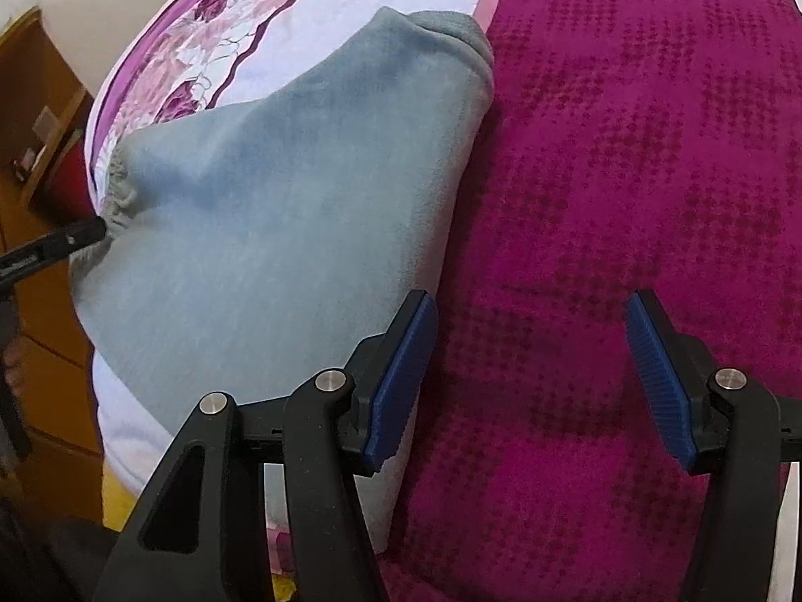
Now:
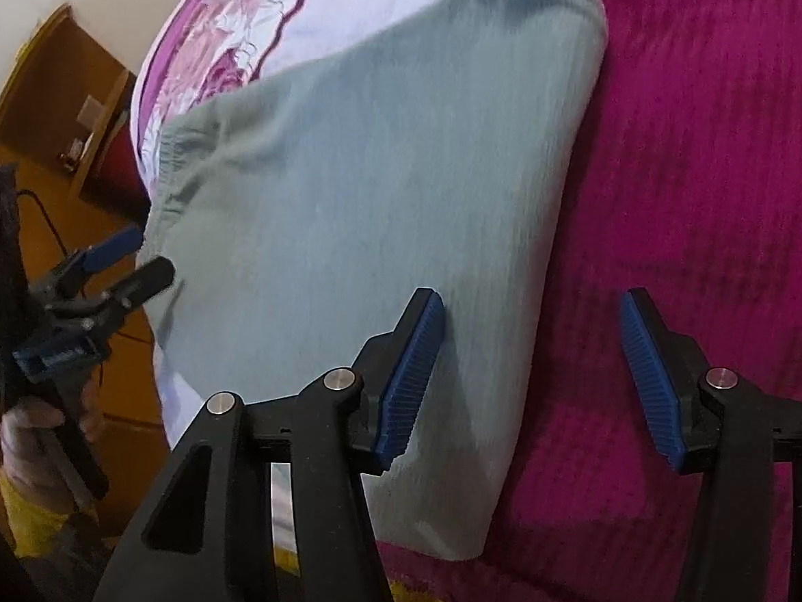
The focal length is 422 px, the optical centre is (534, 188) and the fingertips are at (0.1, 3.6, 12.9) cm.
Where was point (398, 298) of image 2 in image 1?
[311, 314]
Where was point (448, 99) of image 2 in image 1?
[353, 136]
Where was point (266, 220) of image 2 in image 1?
[202, 241]
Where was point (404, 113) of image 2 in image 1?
[318, 148]
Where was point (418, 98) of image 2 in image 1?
[329, 135]
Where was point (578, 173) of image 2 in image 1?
[470, 210]
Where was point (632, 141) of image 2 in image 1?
[518, 183]
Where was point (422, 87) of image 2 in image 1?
[333, 126]
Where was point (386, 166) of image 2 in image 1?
[303, 197]
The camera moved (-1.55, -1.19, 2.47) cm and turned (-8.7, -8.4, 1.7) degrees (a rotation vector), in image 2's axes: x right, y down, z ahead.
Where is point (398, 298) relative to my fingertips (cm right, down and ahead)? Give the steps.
Match in image 1: (311, 314)
Lens distortion: too large to triangulate
Depth ≈ 13.6 cm
Right of the camera ≈ -4.6 cm
Down from the camera ≈ 3.7 cm
Offset = (right, down, depth) − fingertips = (-4.6, 3.7, 13.6) − (0.1, 3.6, 12.9) = (-4.7, 0.1, 0.7) cm
Would closing now pinch that exact spot? maybe
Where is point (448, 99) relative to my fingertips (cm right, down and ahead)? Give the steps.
Match in image 1: (353, 136)
Lens distortion: too large to triangulate
Depth ≈ 15.2 cm
Right of the camera = (x − centre x) × depth / focal length = (448 − 534) × 15.2 / 422 = -3.1 cm
Down from the camera = (y − centre y) × depth / focal length = (99 − 188) × 15.2 / 422 = -3.2 cm
Offset = (right, down, depth) − fingertips = (-3.1, -3.2, 15.2) − (0.1, 3.6, 12.9) = (-3.2, -6.8, 2.3) cm
Would closing now pinch that exact spot? no
